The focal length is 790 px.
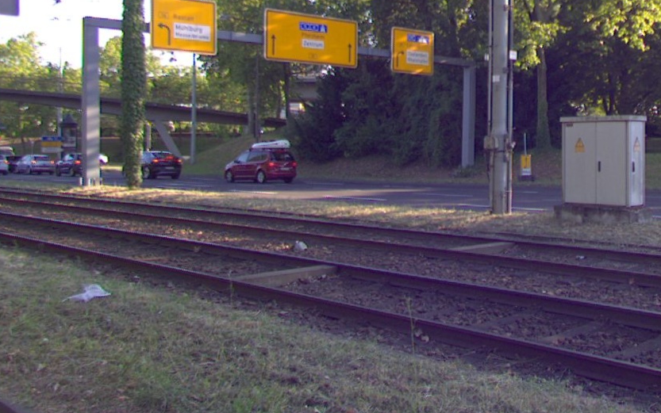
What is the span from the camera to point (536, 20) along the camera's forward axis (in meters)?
37.9

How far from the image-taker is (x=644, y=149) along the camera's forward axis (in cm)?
1237

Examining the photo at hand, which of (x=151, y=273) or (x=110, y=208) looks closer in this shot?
(x=151, y=273)

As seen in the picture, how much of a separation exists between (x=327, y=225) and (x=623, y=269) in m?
6.80

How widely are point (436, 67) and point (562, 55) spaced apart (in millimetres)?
7235

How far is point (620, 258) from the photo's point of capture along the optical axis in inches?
405

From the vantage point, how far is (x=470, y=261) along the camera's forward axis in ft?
34.5

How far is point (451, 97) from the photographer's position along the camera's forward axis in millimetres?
42800

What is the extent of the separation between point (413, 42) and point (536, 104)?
23.4 ft

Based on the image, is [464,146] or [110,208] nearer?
[110,208]

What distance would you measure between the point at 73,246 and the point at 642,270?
9200mm

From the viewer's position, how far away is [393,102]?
161 ft

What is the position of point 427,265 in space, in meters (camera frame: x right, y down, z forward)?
(1.28, 0.77, 10.47)

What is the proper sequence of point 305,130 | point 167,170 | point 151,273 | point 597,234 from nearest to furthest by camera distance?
point 151,273, point 597,234, point 167,170, point 305,130

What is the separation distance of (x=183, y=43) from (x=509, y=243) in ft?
70.3

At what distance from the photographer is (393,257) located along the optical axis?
1144 centimetres

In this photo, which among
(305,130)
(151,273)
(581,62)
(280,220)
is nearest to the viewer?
(151,273)

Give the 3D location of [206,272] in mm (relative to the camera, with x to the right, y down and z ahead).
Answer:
(-1482, 776, 10490)

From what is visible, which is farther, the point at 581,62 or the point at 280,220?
the point at 581,62

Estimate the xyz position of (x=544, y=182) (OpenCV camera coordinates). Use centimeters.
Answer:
(950, -97, 3438)

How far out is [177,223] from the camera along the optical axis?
55.5 feet

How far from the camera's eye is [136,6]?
2622 cm

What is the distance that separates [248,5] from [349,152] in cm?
1392
